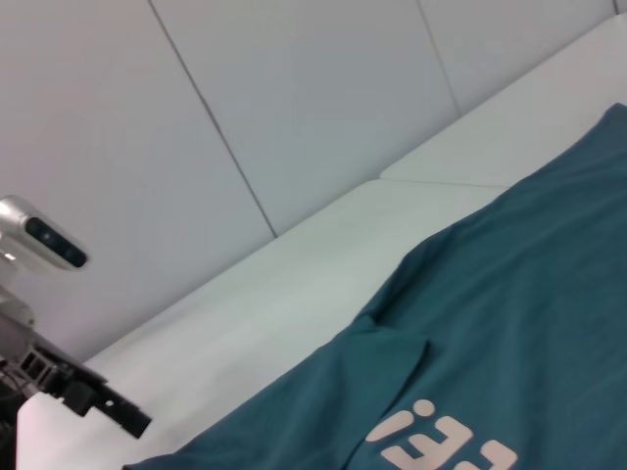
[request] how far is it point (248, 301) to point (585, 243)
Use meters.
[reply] 0.397
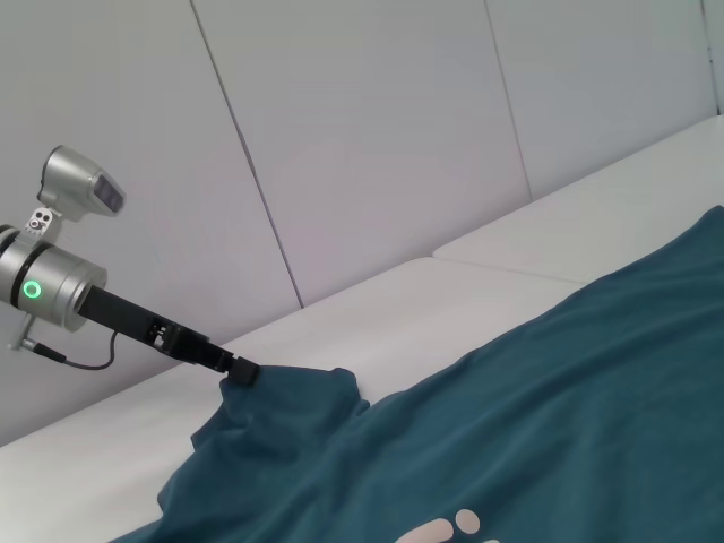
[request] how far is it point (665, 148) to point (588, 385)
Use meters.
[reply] 0.700
